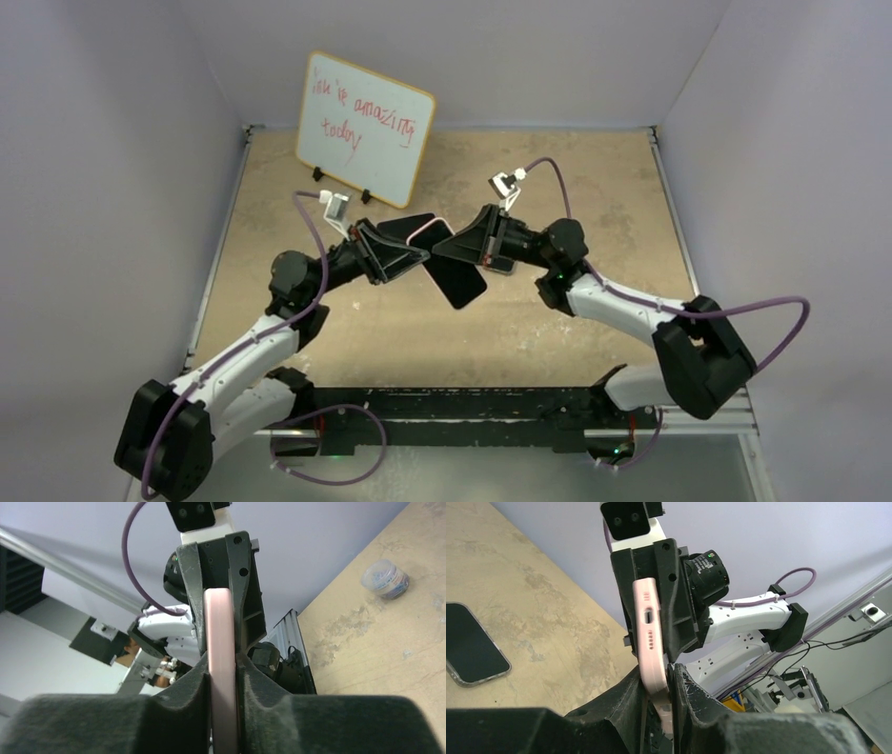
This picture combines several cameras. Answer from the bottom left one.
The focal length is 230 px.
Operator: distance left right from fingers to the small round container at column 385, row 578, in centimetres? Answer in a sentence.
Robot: For the fingers to line up with the small round container at column 385, row 578, the hand should shift 28 centimetres right.
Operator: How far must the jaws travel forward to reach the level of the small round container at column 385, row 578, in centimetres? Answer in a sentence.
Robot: The forward offset of the small round container at column 385, row 578 from the gripper's fingertips along the gripper's axis is 24 centimetres.
